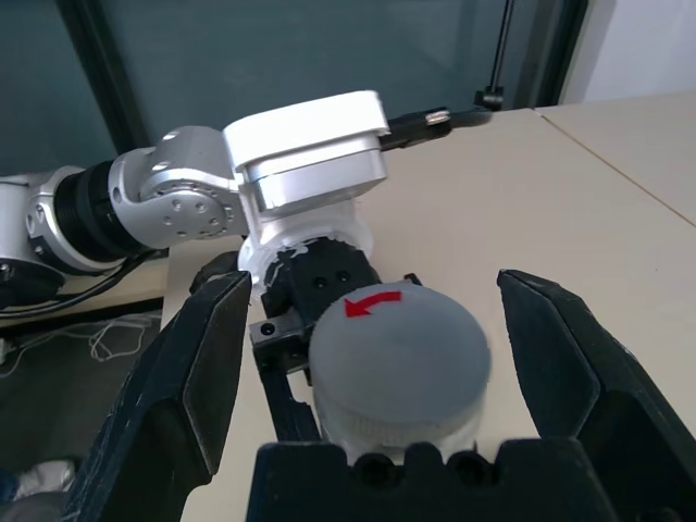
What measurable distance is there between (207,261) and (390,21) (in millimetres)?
928

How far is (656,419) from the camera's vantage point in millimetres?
69

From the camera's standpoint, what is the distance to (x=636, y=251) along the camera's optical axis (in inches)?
18.95

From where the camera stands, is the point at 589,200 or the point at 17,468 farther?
the point at 17,468

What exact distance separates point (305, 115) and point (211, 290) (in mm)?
87

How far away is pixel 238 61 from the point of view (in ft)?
3.536

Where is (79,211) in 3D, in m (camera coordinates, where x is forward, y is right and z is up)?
(0.292, -0.179, 0.034)

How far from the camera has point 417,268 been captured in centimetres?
46.7

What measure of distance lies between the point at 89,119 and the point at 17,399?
0.734 m

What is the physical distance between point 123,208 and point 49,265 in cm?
9.3

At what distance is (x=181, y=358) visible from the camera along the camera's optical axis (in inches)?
3.31

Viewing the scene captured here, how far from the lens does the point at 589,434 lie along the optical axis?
79 millimetres

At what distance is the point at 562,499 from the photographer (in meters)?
0.054

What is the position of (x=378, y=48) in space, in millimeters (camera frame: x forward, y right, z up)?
(1138, 104, 568)

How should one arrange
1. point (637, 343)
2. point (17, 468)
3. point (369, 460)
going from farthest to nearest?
point (17, 468) > point (637, 343) > point (369, 460)

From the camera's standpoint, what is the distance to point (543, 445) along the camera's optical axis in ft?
0.200

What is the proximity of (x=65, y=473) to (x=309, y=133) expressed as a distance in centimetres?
106.4

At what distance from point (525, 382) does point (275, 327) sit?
0.109 metres

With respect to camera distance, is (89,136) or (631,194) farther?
(89,136)

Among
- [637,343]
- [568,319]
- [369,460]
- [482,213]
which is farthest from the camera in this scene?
[482,213]

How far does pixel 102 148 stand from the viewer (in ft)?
3.735

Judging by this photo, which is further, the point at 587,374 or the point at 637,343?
the point at 637,343

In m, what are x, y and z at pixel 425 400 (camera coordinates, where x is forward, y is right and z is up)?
(0.120, 0.024, -0.039)
